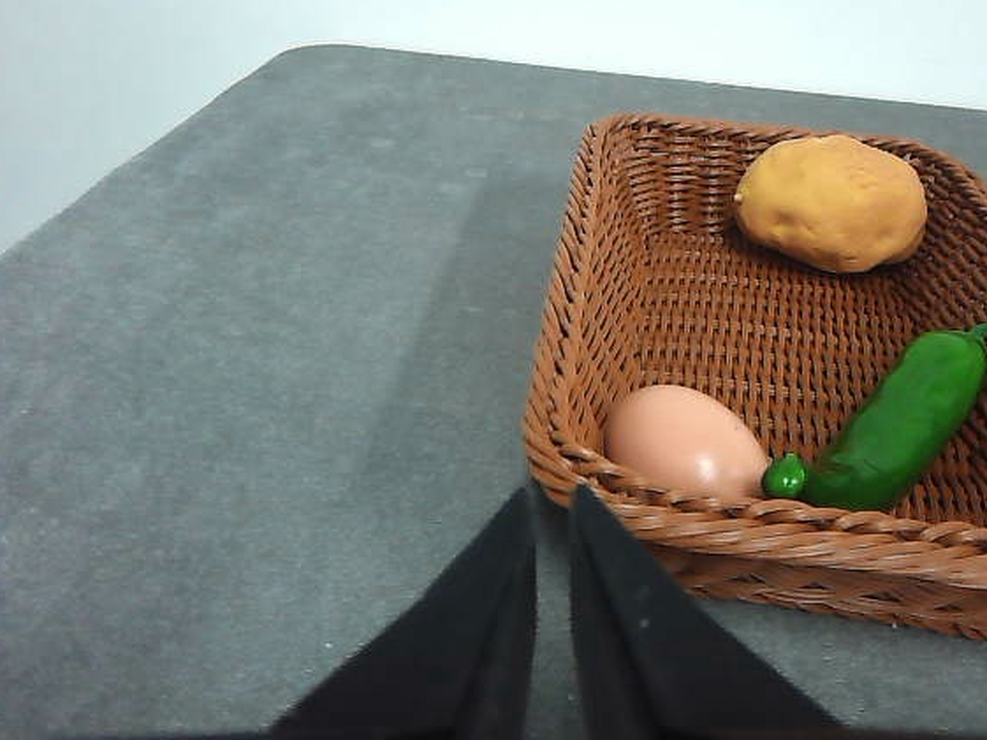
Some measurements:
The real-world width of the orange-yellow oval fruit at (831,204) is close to 0.06 m.
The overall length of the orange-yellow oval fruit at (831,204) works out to 0.09 m.
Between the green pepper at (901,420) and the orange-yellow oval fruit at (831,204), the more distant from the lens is the orange-yellow oval fruit.
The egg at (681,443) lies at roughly 0.24 m from the camera.
